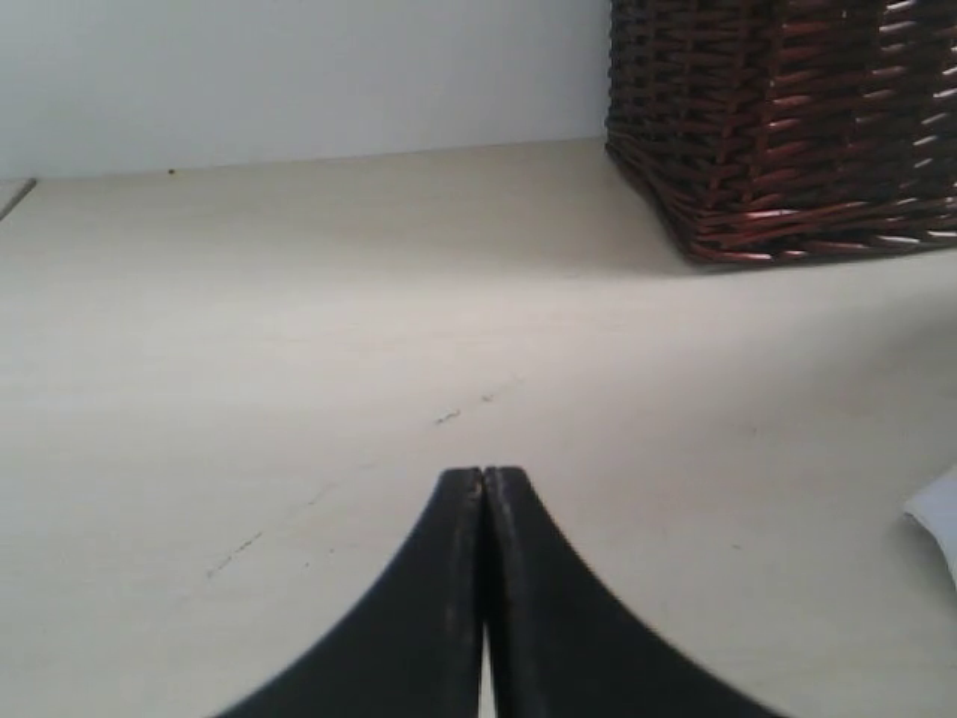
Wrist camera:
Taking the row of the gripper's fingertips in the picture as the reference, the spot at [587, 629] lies below it.
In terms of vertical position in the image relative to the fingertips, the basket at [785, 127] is further up.
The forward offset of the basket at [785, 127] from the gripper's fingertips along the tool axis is 33.0 centimetres.
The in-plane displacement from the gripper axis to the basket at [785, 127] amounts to 17.3 centimetres to the right and 3.0 centimetres up.
